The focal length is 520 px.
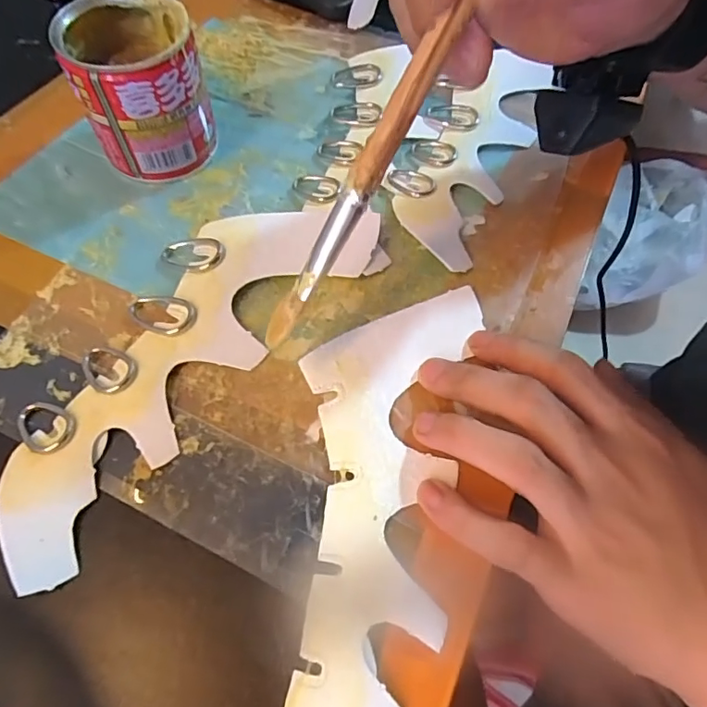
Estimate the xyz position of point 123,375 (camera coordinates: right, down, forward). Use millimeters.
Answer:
(-102, 10, 233)

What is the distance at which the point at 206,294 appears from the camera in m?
0.253

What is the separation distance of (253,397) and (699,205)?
1.213 metres

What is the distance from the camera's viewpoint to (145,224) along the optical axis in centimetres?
27.9

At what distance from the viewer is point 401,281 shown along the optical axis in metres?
0.267

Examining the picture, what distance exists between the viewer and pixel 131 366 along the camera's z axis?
0.771 ft

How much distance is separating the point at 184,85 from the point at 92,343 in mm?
135

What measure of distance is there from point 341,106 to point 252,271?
0.461 feet

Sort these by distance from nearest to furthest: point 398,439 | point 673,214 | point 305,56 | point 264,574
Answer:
point 264,574 → point 398,439 → point 305,56 → point 673,214

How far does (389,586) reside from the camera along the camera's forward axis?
19.7cm

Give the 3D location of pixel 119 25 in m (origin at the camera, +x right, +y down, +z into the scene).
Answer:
(-0.126, -0.177, 0.276)

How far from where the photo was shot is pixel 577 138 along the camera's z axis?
249mm

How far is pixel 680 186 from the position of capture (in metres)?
1.142

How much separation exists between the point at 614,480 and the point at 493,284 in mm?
116

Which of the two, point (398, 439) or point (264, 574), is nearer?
point (264, 574)

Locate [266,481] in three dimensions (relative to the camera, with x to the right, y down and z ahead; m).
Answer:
(-0.037, 0.054, 0.219)

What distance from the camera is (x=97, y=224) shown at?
0.278 meters

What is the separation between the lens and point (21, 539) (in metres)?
0.199

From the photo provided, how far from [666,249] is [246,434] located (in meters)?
1.109

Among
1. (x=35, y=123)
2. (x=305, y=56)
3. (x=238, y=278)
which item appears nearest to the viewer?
(x=238, y=278)

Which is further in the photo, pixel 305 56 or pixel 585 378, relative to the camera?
pixel 305 56

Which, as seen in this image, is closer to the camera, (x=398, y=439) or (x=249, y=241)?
(x=398, y=439)

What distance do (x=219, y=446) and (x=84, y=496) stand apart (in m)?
0.055
